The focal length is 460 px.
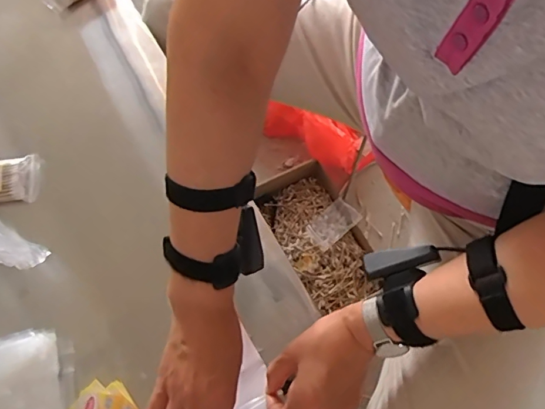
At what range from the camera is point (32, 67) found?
0.66 meters

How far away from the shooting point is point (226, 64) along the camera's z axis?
32.3 cm

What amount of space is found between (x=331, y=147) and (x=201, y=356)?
2.166 ft

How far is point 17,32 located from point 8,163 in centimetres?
21.9

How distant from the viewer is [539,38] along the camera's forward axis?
20.9 cm

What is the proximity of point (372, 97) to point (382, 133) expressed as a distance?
0.04m

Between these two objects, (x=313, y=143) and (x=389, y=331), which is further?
(x=313, y=143)

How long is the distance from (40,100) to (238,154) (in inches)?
17.69

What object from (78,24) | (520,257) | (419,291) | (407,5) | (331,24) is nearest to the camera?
(407,5)

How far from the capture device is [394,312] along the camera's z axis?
405 millimetres

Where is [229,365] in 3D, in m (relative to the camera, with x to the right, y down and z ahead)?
(-0.040, 0.149, 0.429)

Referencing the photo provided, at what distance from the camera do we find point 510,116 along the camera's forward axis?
25.0 cm

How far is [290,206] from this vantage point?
1.03 metres

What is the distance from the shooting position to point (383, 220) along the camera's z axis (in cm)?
103.9

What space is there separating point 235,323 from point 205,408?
7.8 centimetres

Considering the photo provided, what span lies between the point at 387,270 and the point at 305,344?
10.6 cm

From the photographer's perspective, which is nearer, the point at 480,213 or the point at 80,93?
the point at 480,213

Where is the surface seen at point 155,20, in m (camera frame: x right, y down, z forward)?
(-0.171, -0.270, 0.679)

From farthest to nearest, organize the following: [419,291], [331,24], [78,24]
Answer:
[78,24] > [331,24] > [419,291]

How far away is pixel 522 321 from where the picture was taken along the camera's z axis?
0.36m

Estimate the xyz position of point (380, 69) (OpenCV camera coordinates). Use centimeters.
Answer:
(10.0, -12.5, 42.6)

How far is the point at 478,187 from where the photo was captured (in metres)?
0.41

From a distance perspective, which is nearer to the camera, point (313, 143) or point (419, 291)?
point (419, 291)
